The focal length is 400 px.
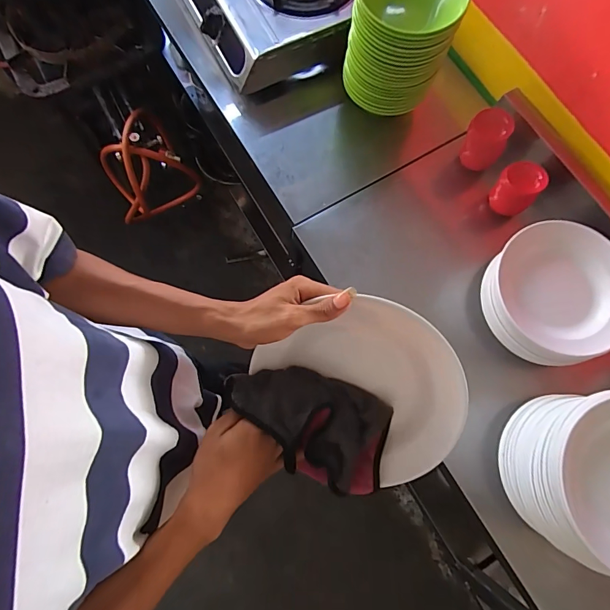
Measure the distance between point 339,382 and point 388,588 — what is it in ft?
4.627

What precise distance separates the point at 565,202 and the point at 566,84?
0.760 feet

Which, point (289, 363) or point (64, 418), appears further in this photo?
point (289, 363)

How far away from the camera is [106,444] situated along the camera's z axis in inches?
11.67

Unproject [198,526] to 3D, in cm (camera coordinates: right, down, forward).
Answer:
(-10.0, 20.7, 37.2)

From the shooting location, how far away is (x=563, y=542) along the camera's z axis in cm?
58.1

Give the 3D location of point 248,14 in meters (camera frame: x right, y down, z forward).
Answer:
(-0.117, -0.597, 0.807)

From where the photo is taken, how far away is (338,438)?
1.423 ft

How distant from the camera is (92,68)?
0.978 m

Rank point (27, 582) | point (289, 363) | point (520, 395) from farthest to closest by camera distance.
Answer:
point (520, 395) → point (289, 363) → point (27, 582)

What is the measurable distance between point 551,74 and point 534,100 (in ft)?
0.169

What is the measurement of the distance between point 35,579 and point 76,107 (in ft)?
4.074

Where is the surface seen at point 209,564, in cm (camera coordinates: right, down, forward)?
(-35.9, 96.9, 148.5)

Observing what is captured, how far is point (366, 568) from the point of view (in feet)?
4.888

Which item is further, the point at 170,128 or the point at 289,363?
the point at 170,128

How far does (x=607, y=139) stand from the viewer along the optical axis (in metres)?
0.742

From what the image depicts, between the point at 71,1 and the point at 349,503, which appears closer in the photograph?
the point at 71,1

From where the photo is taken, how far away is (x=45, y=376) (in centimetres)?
25.5

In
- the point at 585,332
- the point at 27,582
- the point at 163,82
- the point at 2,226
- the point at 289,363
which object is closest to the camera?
the point at 27,582

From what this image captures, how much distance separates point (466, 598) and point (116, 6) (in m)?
2.222

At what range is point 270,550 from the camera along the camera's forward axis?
1519 mm

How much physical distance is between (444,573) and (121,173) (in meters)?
1.689

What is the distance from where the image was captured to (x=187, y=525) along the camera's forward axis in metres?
0.372
